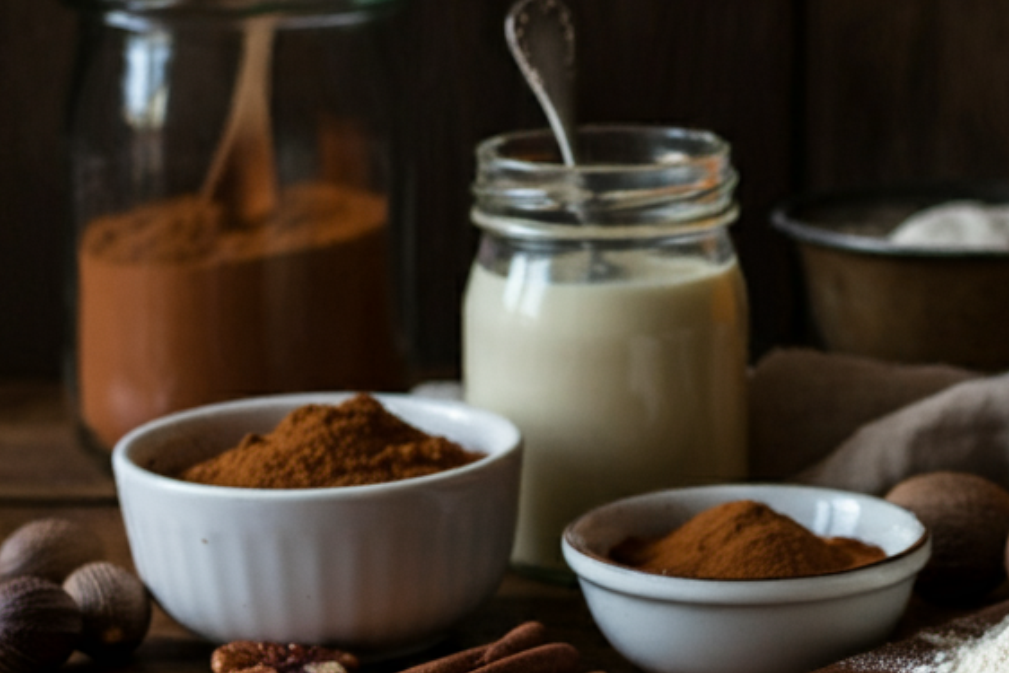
The metal mixing bowl at (x=1002, y=282) sits 1.2 metres from the camera.
The distance from the white ceramic bowl at (x=322, y=533) to the metal mixing bowl at (x=1002, y=282) is 0.3 metres.
Seen from the camera, the white ceramic bowl at (x=322, y=533) lies at a depth of 1.0 metres.
Relative to the camera, the glass jar of cocoa powder at (x=243, y=207) sits at a depth of 1.2 metres.
The image puts the glass jar of milk at (x=607, y=318) at a depth of 1.1 metres.
